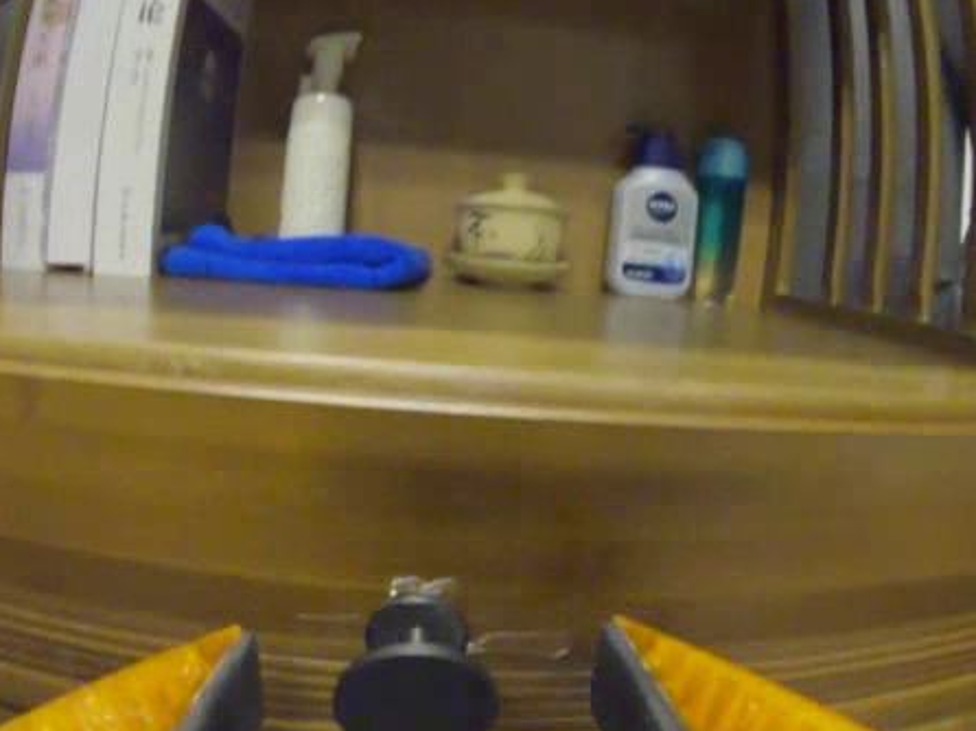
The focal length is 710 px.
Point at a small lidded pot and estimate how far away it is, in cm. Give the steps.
Location: (508, 226)
Edge pixels: (453, 224), (566, 236)
Span in pixels = sqrt((566 - 453)**2 + (236 - 224)**2) = 114 px
Physical span ~ 7.6 cm
Distance from the camera = focal length * physical span / span in pixels = 710 * 7.6 / 114 = 47.3 cm
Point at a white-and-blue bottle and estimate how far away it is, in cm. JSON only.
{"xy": [653, 219], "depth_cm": 48.2}
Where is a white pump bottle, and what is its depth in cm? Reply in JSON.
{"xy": [322, 138], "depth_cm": 46.8}
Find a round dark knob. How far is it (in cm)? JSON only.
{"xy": [416, 690], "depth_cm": 14.1}
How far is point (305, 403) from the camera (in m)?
0.176
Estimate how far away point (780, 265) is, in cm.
49.4
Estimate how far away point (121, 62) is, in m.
0.343
